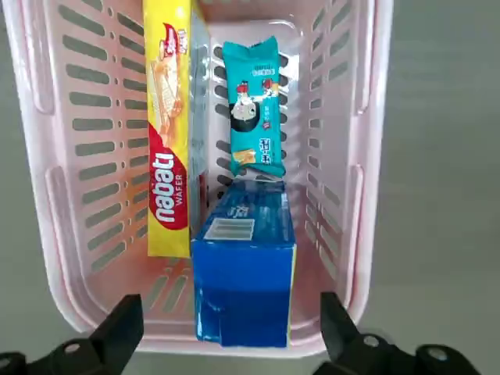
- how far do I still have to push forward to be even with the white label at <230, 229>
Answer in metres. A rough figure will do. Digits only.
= 0.02
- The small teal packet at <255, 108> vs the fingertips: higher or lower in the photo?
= Higher
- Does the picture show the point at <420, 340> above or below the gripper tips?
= Below
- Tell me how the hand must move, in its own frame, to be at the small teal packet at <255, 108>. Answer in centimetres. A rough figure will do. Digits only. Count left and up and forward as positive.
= (-1, 11, 13)
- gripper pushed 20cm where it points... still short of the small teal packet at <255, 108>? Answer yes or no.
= No
